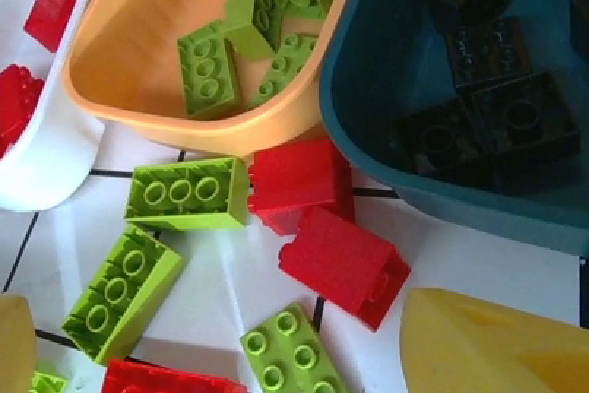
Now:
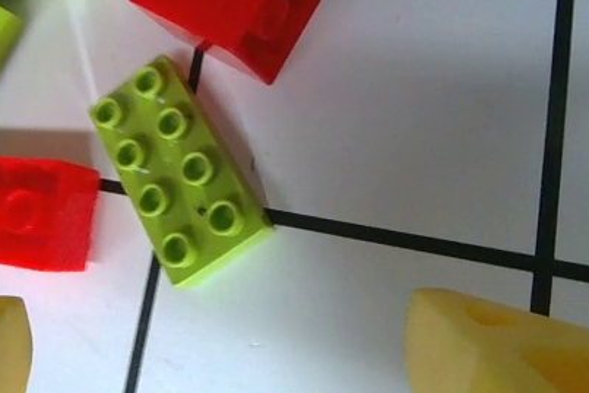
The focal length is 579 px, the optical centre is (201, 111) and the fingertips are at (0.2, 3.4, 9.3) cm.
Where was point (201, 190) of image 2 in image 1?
out of view
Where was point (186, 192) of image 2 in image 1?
out of view
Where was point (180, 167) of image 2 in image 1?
[312, 392]
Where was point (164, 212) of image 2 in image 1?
out of view
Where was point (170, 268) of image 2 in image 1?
out of view
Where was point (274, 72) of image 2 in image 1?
[377, 322]
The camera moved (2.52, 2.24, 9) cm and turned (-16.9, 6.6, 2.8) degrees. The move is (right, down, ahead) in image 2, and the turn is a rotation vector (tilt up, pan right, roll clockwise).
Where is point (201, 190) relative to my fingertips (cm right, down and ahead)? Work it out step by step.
Match in image 1: out of view, so can't triangulate
Depth ≈ 16.2 cm
Right of the camera = (x - centre x) · depth / focal length = (201 - 201) · 16.2 / 579 = 0.0 cm
Down from the camera = (y - centre y) · depth / focal length = (190 - 111) · 16.2 / 579 = 2.2 cm
From the fingertips = (right, down, depth) - fingertips = (0.0, 2.2, 16.2) - (0.2, 3.4, 9.3) = (-0.2, -1.2, 6.9) cm
Would the fingertips close on that exact spot? no
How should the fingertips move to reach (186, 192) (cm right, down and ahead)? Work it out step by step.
Match in image 1: out of view, so can't triangulate
Depth ≈ 16.3 cm
Right of the camera = (x - centre x) · depth / focal length = (186 - 201) · 16.3 / 579 = -0.4 cm
Down from the camera = (y - centre y) · depth / focal length = (192 - 111) · 16.3 / 579 = 2.3 cm
From the fingertips = (right, down, depth) - fingertips = (-0.4, 2.3, 16.3) - (0.2, 3.4, 9.3) = (-0.6, -1.1, 7.0) cm
Would the fingertips close on that exact spot? no
